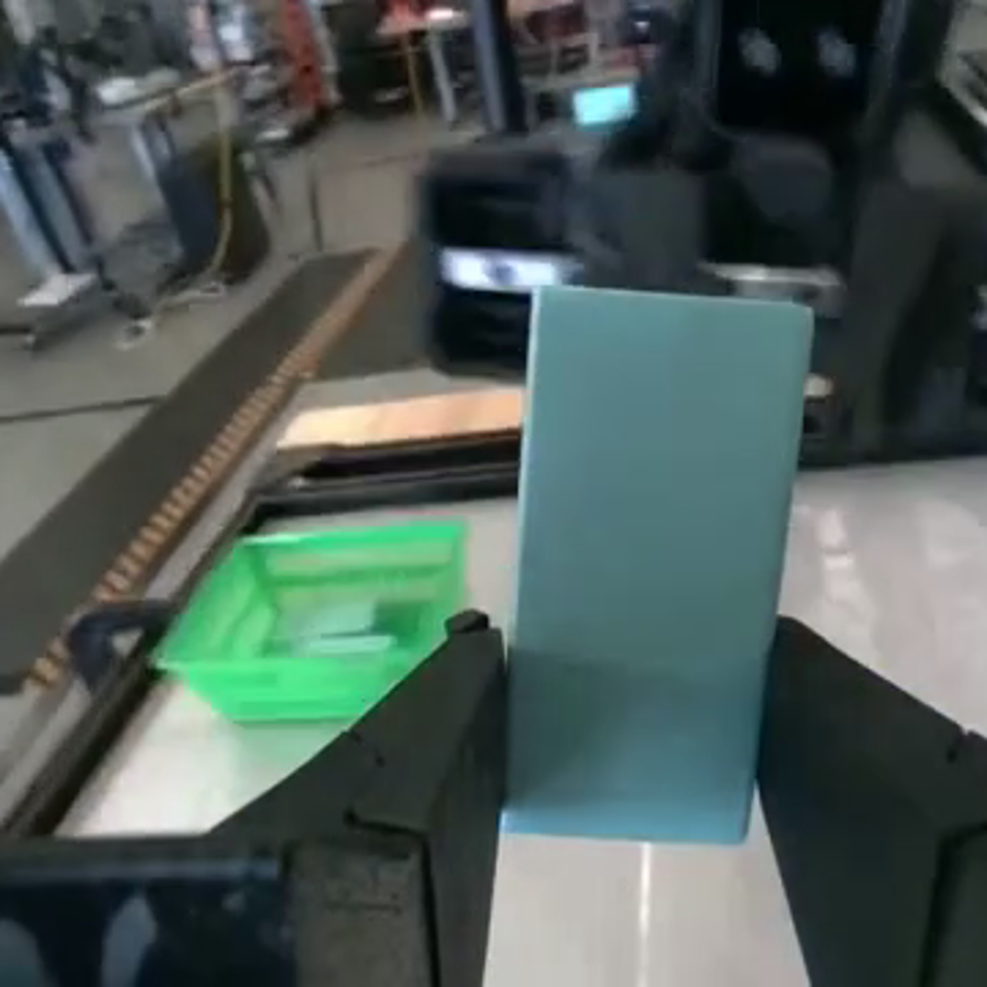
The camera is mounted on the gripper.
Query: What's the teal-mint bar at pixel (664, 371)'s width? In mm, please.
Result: 28 mm.
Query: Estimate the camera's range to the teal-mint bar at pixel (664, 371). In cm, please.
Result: 9.4 cm.
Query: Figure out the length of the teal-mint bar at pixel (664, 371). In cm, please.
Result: 6.1 cm.
